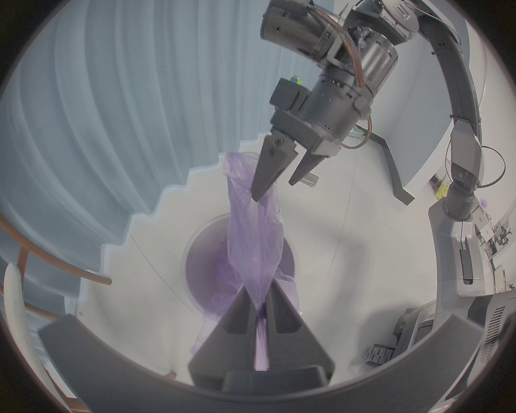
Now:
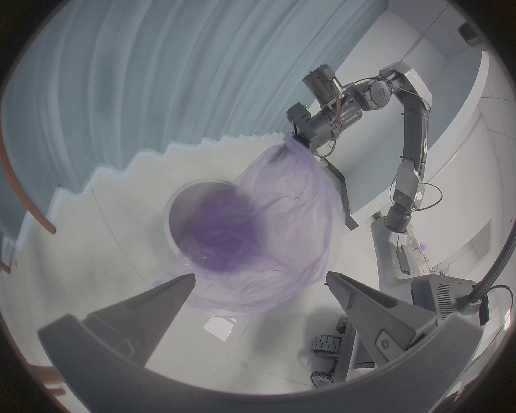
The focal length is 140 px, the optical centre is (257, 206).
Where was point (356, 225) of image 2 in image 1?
[412, 198]
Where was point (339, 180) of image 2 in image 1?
[380, 145]
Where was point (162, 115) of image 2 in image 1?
[168, 152]
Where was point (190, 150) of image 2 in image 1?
[210, 170]
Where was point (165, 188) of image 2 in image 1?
[195, 218]
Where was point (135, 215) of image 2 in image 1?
[173, 252]
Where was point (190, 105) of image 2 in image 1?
[192, 130]
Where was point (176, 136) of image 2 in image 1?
[193, 162]
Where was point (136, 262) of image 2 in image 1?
[182, 295]
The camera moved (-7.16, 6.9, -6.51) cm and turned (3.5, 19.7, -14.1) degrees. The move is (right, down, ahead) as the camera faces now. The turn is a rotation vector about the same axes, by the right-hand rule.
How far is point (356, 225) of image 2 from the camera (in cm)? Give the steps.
In image 1: (412, 198)
Lens distortion: too large to triangulate
Depth by eye ≈ 108.2 cm
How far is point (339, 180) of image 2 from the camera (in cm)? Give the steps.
In image 1: (380, 145)
Lens distortion: too large to triangulate
Depth by eye ≈ 198.1 cm
